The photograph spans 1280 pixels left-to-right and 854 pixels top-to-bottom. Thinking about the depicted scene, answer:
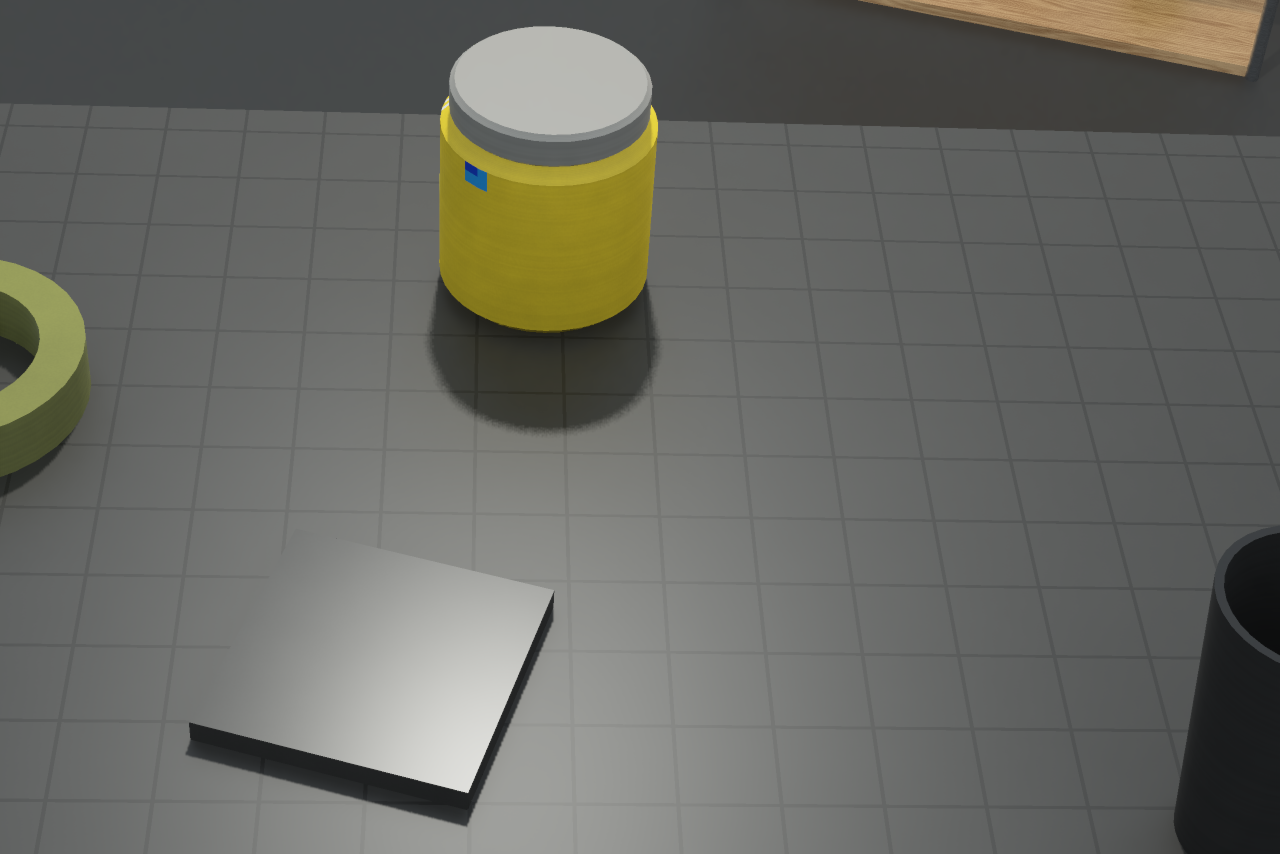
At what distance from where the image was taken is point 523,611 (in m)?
0.872

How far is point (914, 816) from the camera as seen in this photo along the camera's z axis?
825 mm

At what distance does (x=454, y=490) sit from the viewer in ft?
3.050

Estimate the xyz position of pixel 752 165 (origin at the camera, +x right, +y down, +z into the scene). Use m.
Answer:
(0.050, -0.116, 1.098)

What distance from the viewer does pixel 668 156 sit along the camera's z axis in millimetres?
1099

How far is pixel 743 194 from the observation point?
108.1cm

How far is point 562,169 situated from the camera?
94.7 cm

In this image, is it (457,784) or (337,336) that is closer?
(457,784)

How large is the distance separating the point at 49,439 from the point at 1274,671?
45.9 cm

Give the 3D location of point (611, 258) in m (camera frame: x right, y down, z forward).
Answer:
(-0.011, -0.067, 0.981)

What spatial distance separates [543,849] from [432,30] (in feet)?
6.416

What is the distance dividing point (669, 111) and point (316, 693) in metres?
1.796

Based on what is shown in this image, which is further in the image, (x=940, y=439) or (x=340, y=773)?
(x=940, y=439)

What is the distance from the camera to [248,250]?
1.031 meters

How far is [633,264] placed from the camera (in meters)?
0.997

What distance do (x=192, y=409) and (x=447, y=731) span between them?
7.83 inches

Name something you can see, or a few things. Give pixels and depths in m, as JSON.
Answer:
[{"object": "jar", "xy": [546, 178], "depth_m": 0.946}]

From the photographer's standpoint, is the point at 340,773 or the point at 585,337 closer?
the point at 340,773
